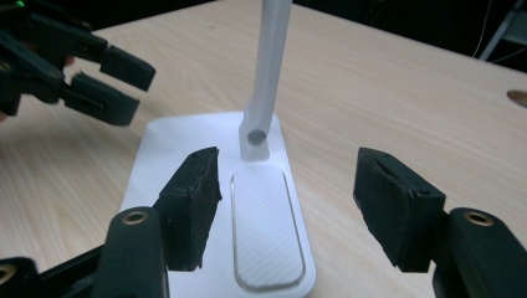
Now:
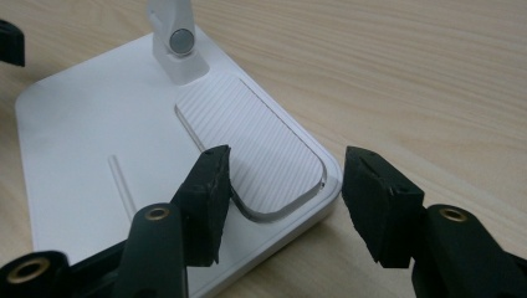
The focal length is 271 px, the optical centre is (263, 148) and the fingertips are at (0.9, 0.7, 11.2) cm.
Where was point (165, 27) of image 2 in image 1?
[251, 124]
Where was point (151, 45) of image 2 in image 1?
[239, 123]
